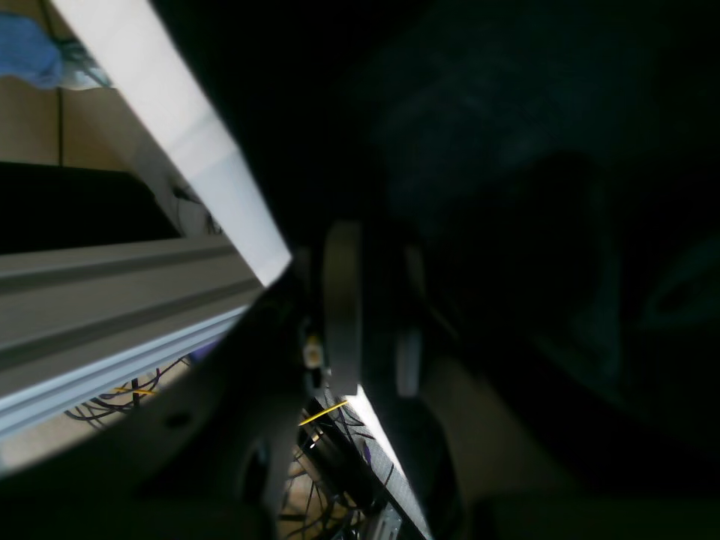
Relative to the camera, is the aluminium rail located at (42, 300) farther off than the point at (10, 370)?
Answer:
Yes
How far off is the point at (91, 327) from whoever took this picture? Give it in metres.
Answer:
Close to 0.184 metres.
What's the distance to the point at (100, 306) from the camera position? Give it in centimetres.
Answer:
The depth is 19.4 centimetres.
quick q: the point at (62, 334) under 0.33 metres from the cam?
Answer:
Yes
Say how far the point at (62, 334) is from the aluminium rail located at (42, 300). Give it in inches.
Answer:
Close to 0.7 inches.
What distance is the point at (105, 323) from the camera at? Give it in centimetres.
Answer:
I'd estimate 19.1 centimetres.
